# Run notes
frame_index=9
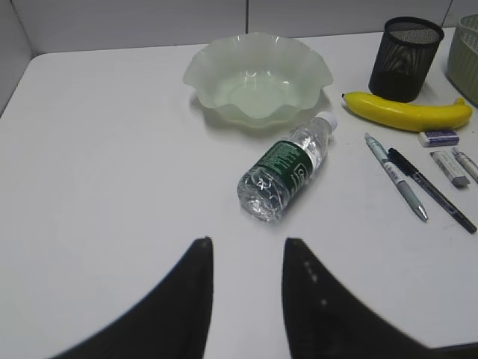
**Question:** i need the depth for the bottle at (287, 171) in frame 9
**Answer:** roughly 412 millimetres

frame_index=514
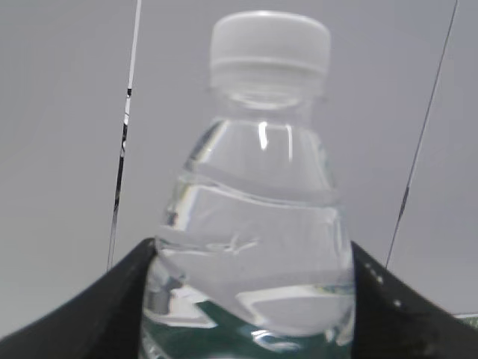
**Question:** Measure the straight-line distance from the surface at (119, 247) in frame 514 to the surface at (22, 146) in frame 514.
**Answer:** roughly 149 millimetres

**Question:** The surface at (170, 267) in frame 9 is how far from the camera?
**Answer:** roughly 388 millimetres

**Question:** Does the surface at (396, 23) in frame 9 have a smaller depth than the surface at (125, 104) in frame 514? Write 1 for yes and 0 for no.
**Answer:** 0

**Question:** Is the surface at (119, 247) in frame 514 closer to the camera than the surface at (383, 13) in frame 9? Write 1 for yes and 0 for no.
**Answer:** 1

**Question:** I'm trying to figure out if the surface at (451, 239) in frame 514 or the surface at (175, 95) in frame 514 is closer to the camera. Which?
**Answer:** the surface at (175, 95) in frame 514

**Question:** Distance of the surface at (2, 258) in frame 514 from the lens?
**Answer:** roughly 396 millimetres

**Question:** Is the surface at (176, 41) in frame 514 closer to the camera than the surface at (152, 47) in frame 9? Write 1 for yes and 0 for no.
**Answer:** 1

